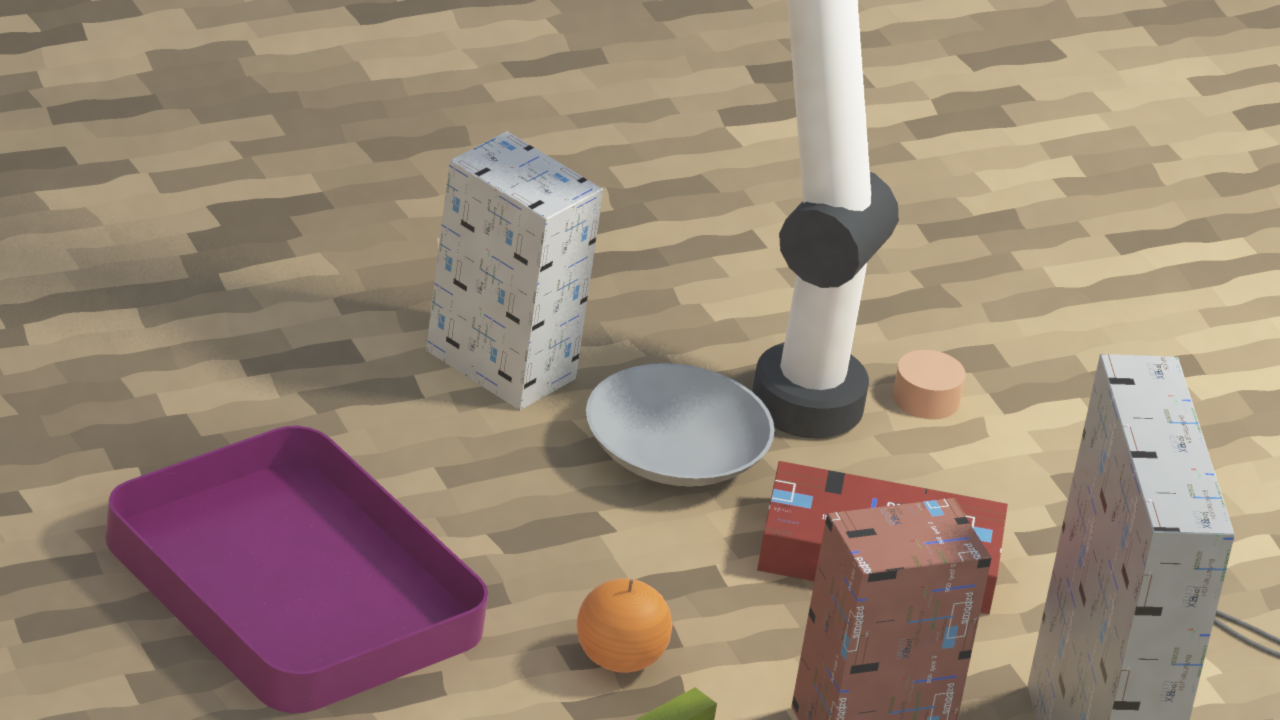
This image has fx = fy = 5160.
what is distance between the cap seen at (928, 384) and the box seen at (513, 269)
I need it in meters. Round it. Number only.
0.3
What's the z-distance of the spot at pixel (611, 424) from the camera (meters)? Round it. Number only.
3.8
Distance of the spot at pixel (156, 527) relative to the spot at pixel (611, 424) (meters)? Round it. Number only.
0.4
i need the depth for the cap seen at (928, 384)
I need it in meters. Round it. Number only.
3.9
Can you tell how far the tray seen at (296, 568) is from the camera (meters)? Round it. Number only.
3.7
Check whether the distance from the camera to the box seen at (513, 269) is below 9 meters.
Yes
